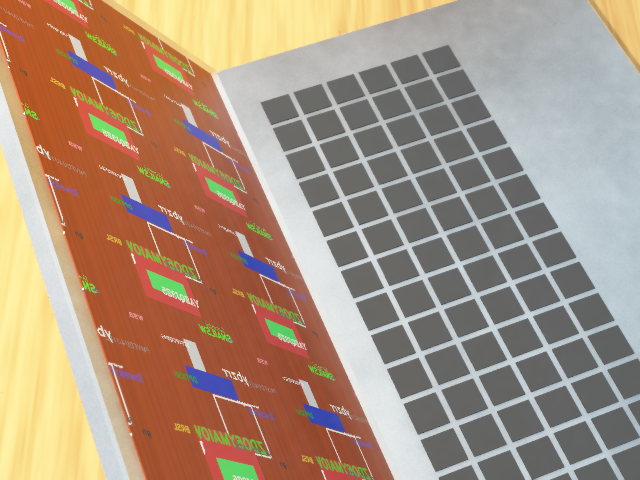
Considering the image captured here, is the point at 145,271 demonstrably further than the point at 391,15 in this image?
No

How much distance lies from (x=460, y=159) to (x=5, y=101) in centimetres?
26.8

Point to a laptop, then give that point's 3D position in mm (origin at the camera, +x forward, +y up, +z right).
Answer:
(338, 242), at (587, -1, 9)

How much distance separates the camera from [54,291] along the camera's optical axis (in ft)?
1.257

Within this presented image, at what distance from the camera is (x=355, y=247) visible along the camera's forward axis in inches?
23.07

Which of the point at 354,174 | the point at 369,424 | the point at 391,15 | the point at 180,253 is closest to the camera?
the point at 180,253

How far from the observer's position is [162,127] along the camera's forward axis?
53.2 centimetres

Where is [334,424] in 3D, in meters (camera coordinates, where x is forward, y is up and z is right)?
(0.494, -0.077, 0.006)

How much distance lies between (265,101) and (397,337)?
0.517 ft

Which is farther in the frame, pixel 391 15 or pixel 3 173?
pixel 391 15

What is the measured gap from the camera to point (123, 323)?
398 millimetres

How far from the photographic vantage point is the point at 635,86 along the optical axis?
0.643 meters

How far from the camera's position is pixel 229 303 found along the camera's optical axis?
1.571 feet

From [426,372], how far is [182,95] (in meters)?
0.179

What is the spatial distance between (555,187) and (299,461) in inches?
9.18

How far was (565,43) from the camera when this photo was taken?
66.0 cm

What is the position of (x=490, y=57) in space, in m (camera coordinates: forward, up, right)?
(0.654, 0.101, 0.094)

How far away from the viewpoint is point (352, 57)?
0.654 m
